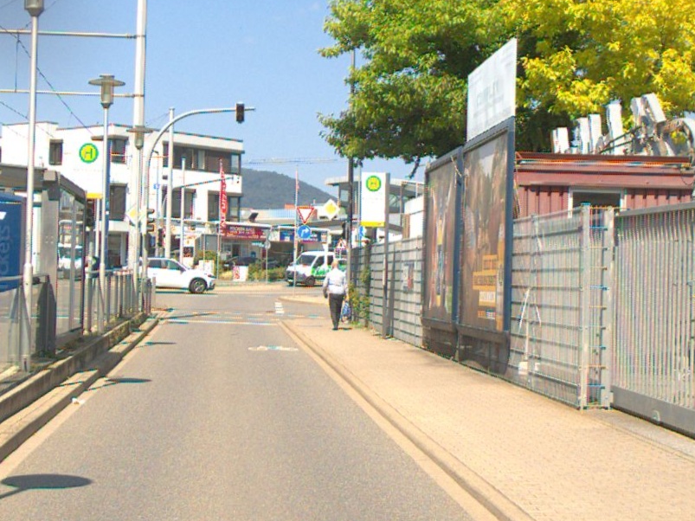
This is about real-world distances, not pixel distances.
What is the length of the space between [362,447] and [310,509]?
3027 millimetres

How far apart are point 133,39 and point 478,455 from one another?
1124 inches

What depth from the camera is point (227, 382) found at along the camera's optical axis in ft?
61.9

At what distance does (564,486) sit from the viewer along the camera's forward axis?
383 inches

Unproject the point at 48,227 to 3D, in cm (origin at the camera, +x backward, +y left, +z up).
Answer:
(-1812, 393, 42)

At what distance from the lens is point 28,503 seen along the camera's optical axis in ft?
29.8

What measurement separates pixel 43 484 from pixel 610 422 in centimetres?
592

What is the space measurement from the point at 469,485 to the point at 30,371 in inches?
281

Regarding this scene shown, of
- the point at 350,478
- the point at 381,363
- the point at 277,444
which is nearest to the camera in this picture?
the point at 350,478

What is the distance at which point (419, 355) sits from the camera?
23.7m

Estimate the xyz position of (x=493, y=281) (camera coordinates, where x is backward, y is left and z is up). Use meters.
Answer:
(-19.78, -2.05, -0.28)

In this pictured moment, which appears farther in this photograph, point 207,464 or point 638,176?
point 638,176

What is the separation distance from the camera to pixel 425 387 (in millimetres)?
17655

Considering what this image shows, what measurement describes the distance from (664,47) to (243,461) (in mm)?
24749

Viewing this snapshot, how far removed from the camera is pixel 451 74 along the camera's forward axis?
33.5 meters

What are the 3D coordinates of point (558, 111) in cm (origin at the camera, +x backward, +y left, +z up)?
(-3338, -497, 335)

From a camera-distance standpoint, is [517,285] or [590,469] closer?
[590,469]

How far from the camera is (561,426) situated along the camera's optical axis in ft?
43.6

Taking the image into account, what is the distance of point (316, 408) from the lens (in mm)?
15580

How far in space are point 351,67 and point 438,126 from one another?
266 centimetres

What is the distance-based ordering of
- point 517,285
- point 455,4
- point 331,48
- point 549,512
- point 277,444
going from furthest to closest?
point 331,48 → point 455,4 → point 517,285 → point 277,444 → point 549,512

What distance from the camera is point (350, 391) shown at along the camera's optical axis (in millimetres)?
17695

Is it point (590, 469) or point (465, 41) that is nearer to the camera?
point (590, 469)
